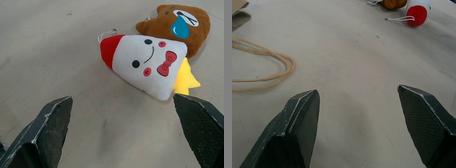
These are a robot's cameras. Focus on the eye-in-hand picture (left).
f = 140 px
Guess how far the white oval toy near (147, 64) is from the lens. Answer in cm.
15.3cm
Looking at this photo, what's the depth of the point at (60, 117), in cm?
8.0cm
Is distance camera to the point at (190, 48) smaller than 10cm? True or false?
False
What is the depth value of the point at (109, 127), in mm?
156mm
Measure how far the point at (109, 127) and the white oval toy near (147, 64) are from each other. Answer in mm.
82mm
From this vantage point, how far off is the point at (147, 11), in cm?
24.8cm
